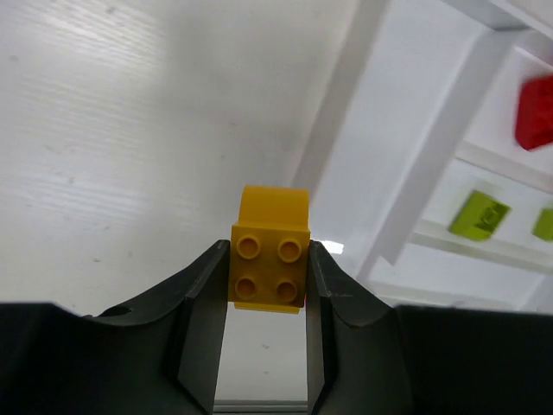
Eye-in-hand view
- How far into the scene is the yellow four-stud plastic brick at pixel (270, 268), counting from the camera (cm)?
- Its depth is about 13.9 centimeters.
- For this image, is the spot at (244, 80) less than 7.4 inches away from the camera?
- No.
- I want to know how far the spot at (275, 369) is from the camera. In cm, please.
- 37.9 centimeters from the camera.
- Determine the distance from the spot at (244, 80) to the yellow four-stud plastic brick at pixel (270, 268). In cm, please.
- approx 15.5 centimeters
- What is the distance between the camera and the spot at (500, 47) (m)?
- I'd say 0.251 meters.
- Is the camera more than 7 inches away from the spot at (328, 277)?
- No.
